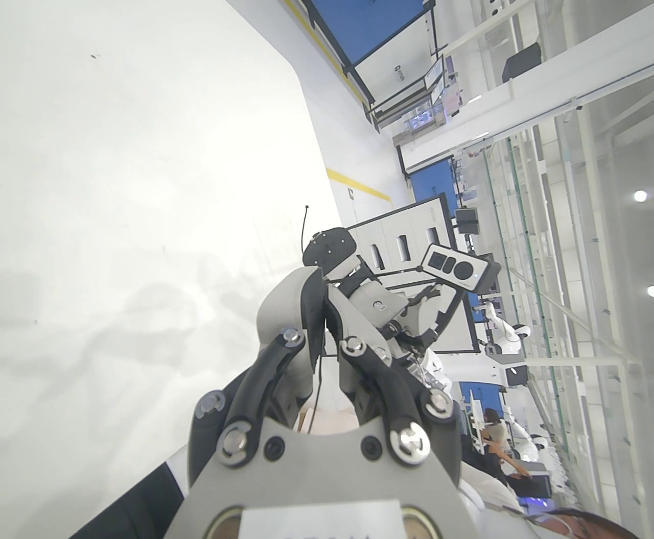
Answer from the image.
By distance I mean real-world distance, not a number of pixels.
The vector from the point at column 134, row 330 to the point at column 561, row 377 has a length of 5.7 meters.
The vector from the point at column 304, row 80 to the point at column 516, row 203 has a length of 3.9 meters.
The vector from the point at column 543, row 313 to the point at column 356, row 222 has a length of 4.1 meters.
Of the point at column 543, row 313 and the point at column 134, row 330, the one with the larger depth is the point at column 543, row 313.
